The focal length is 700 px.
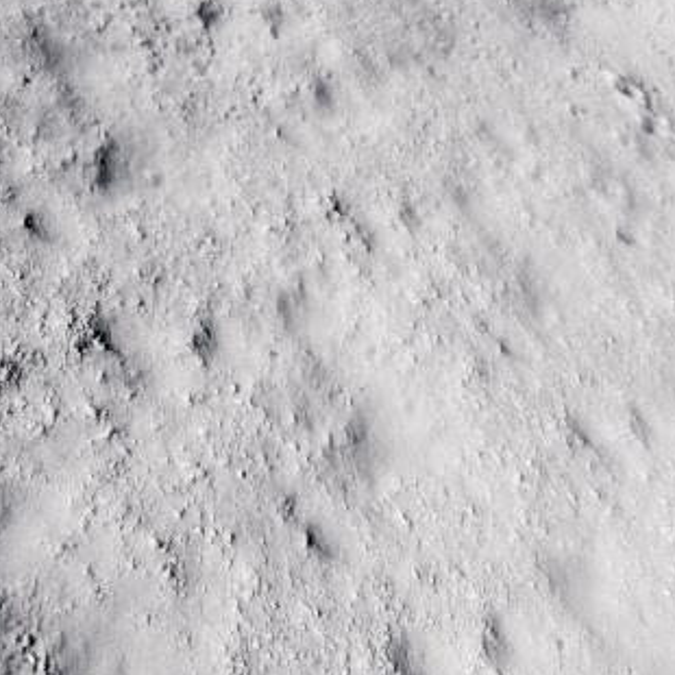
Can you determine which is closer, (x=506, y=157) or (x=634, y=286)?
(x=634, y=286)

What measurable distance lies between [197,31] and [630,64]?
10.8 metres

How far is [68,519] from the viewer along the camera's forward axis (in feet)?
17.4

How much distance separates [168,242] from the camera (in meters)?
7.63

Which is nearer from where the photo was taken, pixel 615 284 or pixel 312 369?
pixel 312 369

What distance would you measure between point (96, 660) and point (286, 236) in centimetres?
545

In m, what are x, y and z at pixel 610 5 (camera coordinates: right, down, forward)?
(6.48, -7.87, 18.80)

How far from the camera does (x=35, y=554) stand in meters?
5.01

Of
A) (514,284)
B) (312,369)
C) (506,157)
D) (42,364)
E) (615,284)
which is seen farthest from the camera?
(506,157)

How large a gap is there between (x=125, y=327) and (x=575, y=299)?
267 inches

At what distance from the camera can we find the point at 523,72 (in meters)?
14.4

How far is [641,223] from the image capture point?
1276cm

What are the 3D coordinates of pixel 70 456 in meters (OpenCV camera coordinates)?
(-2.27, 1.02, 5.63)

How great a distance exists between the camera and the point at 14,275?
20.8 ft

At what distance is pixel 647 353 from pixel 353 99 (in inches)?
227

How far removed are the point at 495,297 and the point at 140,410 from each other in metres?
5.51

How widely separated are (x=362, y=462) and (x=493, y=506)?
5.23 ft

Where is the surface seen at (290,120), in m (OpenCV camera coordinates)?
(-0.71, -2.95, 10.16)

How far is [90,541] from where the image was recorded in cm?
529

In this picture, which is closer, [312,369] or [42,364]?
[42,364]

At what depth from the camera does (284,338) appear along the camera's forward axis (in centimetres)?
772

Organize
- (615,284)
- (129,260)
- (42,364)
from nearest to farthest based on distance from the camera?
(42,364) < (129,260) < (615,284)

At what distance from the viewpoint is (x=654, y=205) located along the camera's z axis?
13329 millimetres
